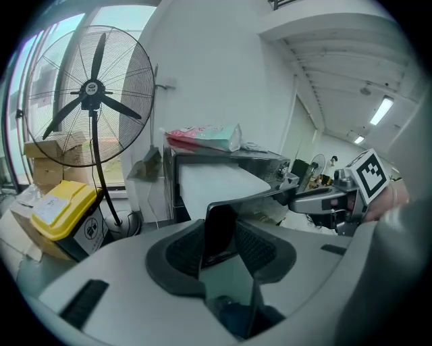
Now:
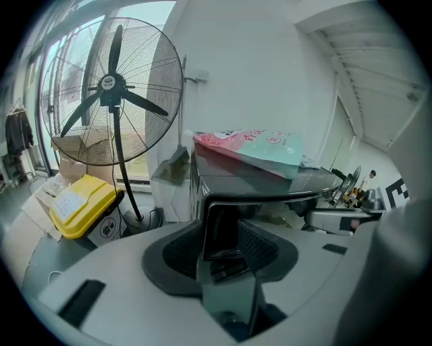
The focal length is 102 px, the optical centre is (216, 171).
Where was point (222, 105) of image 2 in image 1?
[189, 108]
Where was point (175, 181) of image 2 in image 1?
[149, 179]
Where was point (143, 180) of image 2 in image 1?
[117, 186]
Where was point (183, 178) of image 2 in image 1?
[157, 176]
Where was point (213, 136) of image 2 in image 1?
[179, 130]
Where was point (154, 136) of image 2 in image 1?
[129, 138]
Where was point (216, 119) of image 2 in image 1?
[184, 121]
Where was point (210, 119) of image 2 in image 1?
[179, 121]
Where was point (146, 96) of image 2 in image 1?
[121, 101]
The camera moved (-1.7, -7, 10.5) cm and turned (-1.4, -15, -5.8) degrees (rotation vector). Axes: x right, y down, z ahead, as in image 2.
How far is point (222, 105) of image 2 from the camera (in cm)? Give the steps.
Same point in image 1: (189, 108)
Lens distortion: too large to triangulate
Depth ≈ 68.4 cm
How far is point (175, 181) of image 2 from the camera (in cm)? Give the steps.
Same point in image 1: (149, 179)
Lens distortion: too large to triangulate
Depth ≈ 63.0 cm
